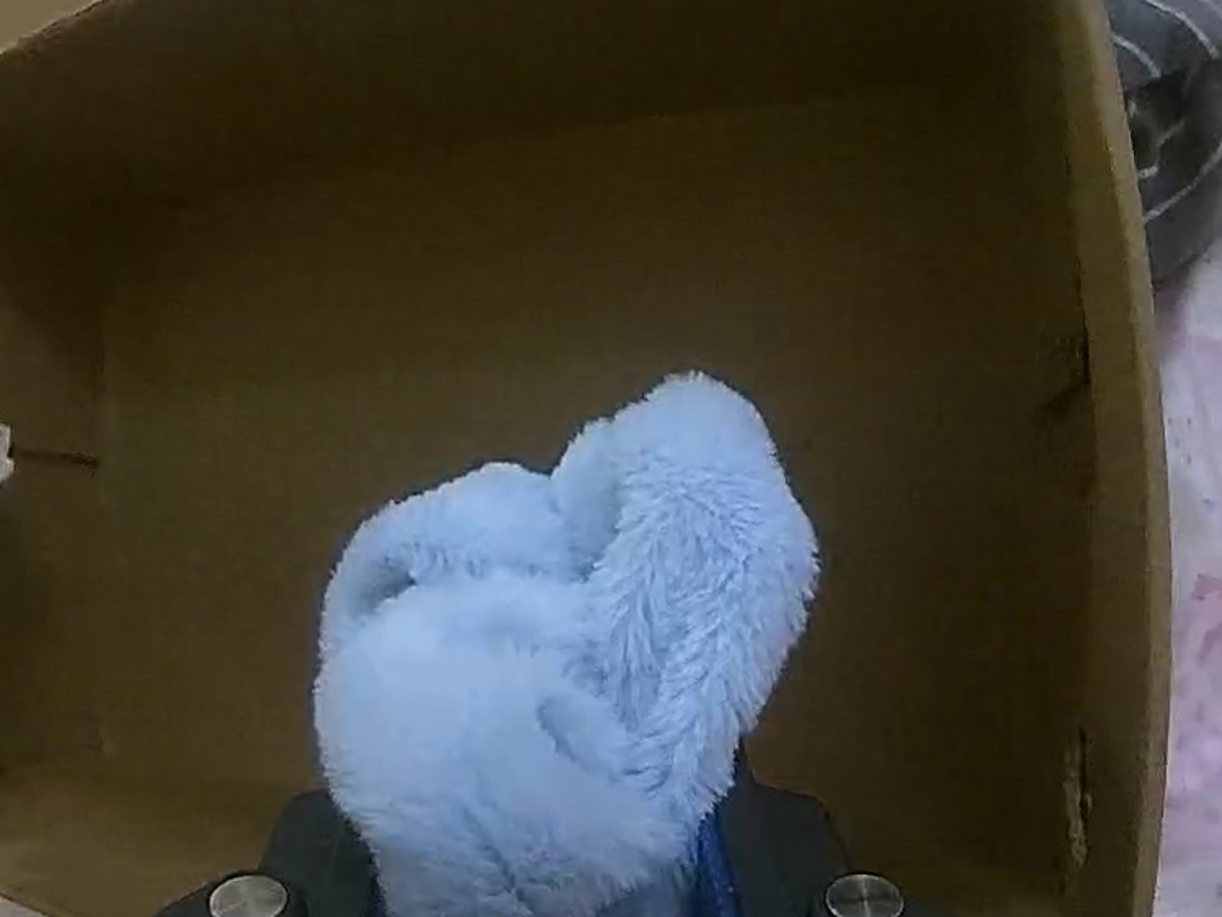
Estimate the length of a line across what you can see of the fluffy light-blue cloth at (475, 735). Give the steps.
True size ≈ 4.3 cm
Edges: (311, 705), (731, 782)
Size in the image = √((731 − 311)² + (782 − 705)²) = 427 px
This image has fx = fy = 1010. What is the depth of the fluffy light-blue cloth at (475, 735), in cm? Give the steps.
Distance from the camera = focal length × true size / size in the image = 1010 × 4.3 / 427 = 10.2 cm
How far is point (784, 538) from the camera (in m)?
0.106
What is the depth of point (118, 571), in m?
0.294
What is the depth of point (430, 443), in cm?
25.5
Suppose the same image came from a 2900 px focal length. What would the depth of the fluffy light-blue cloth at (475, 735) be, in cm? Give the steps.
Distance from the camera = focal length × true size / size in the image = 2900 × 4.3 / 427 = 29.2 cm
